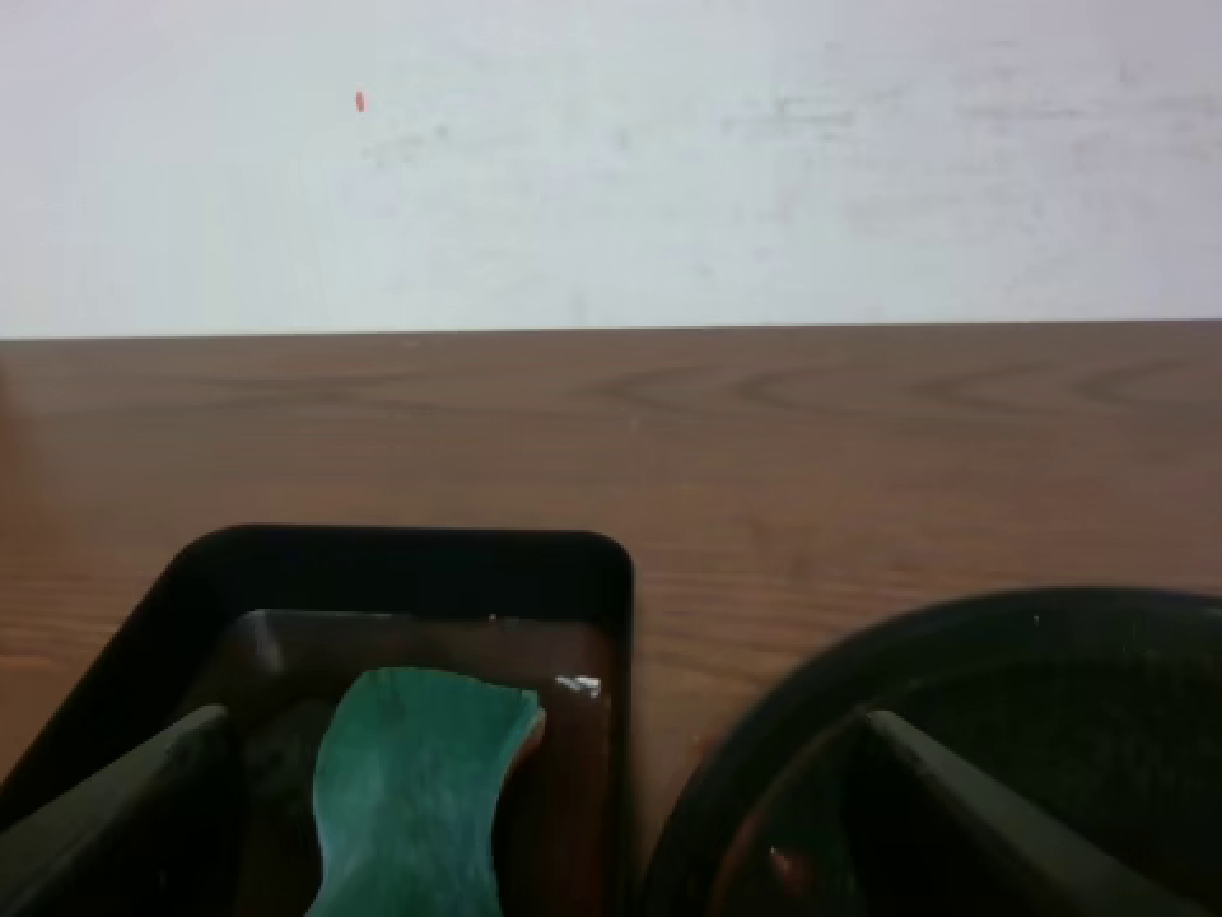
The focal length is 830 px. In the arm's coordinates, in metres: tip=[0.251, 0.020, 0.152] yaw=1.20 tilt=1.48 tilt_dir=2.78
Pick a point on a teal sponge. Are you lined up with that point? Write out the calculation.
Teal sponge: at (413, 780)
Where the gripper would land if it went straight down: below the image
Error right in the image ~ -0.046 m
Error up in the image ~ 0.097 m
Image right, in the arm's axes = (cos(yaw), sin(yaw)) = (cos(1.20), sin(1.20)) = (0.362, 0.932)
Image up, in the arm's axes = (-sin(yaw), cos(yaw)) = (-0.932, 0.362)
Move = error right * image right + error up * image up = -0.046 * (0.362, 0.932) + 0.097 * (-0.932, 0.362) = (-0.107, -0.008) m
Goal = tip + move = (0.251, 0.020) + (-0.107, -0.008) = (0.144, 0.012) m
Distance to move = sqrt((-0.107)**2 + (-0.008)**2) = 0.107 m
Lined up (within 0.02 m)? 0.107 >= 0.02, so no
